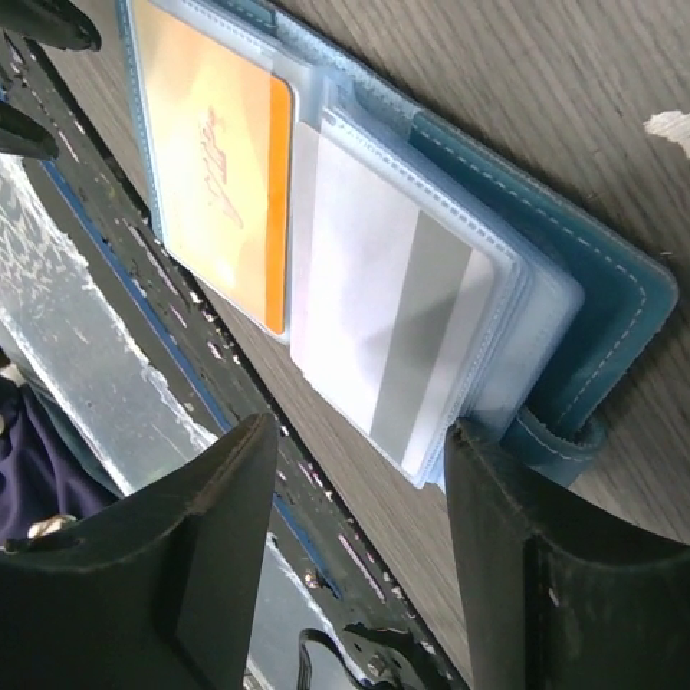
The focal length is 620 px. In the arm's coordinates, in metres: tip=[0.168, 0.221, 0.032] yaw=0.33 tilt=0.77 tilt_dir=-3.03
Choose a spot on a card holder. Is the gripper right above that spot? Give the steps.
Card holder: pixel (557, 434)
Spot straight below the gripper: (391, 401)
Error right in the picture ≈ 0.041 m
Error up in the picture ≈ 0.015 m (as if seen from straight overhead; perspective puts the point's pixel below the landing spot)
Picture right, in the arm's axes = (cos(yaw), sin(yaw)) = (cos(0.33), sin(0.33)) = (0.946, 0.324)
Picture up, in the arm's axes = (-sin(yaw), cos(yaw)) = (-0.324, 0.946)
Move = error right × picture right + error up × picture up = 0.041 × (0.946, 0.324) + 0.015 × (-0.324, 0.946) = (0.034, 0.027) m
Goal = tip + move = (0.168, 0.221) + (0.034, 0.027) = (0.202, 0.248) m
Distance to move = √(0.034² + 0.027²) = 0.043 m
Lined up (within 0.02 m)? 0.043 ≥ 0.02, so no
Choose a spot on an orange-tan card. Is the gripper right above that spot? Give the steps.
Orange-tan card: pixel (217, 99)
Spot straight below the gripper: (391, 401)
Error right in the picture ≈ -0.060 m
Error up in the picture ≈ 0.060 m
Picture right, in the arm's axes = (cos(yaw), sin(yaw)) = (cos(0.33), sin(0.33)) = (0.946, 0.324)
Picture up, in the arm's axes = (-sin(yaw), cos(yaw)) = (-0.324, 0.946)
Move = error right × picture right + error up × picture up = -0.060 × (0.946, 0.324) + 0.060 × (-0.324, 0.946) = (-0.076, 0.037) m
Goal = tip + move = (0.168, 0.221) + (-0.076, 0.037) = (0.092, 0.258) m
Distance to move = √((-0.076)² + 0.037²) = 0.085 m
Lined up (within 0.02 m)? 0.085 ≥ 0.02, so no
